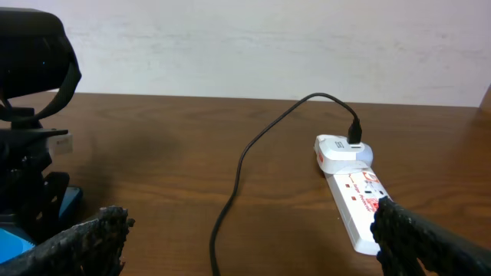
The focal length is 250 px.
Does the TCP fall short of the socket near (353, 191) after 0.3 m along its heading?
No.

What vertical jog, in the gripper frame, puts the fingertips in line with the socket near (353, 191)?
The TCP, moving up or down in the gripper frame to center on the socket near (353, 191), needs to go 0.118 m down.

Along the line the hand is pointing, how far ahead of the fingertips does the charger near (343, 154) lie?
0.231 m from the fingertips.

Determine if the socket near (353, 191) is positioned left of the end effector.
No.

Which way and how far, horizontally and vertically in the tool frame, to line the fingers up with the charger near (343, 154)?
It's 0.136 m to the right and 0.093 m down.

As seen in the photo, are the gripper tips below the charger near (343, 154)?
Yes.

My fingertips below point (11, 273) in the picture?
No.

